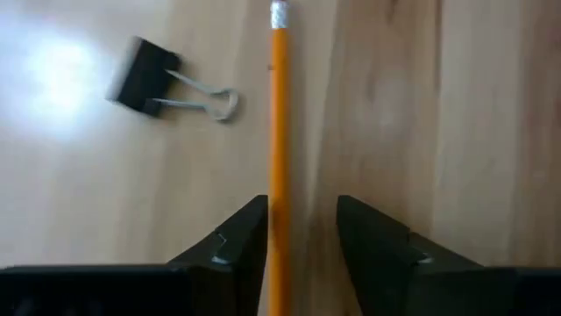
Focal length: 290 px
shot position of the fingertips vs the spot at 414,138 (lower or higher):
lower
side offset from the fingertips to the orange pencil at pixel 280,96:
0.011 m left
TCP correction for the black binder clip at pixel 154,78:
0.071 m left and 0.046 m up
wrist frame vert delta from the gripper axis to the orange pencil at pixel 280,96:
0.039 m up
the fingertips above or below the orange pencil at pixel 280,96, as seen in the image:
below
